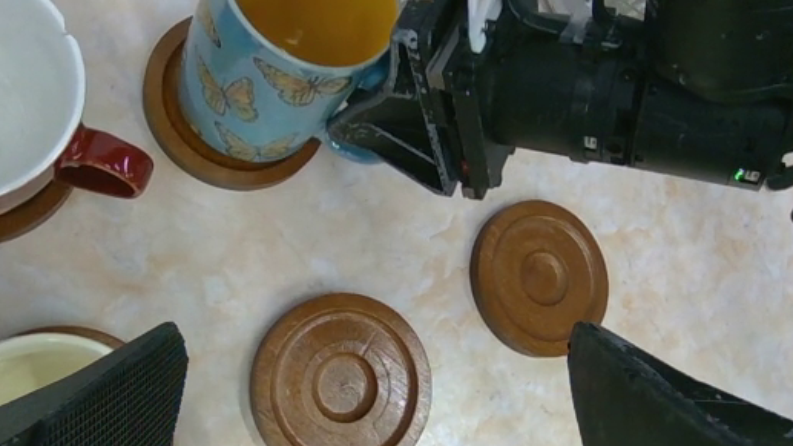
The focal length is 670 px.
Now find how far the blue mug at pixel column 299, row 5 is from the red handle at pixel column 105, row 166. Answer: 138mm
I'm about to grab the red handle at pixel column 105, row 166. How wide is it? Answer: 35mm
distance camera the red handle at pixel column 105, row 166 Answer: 285mm
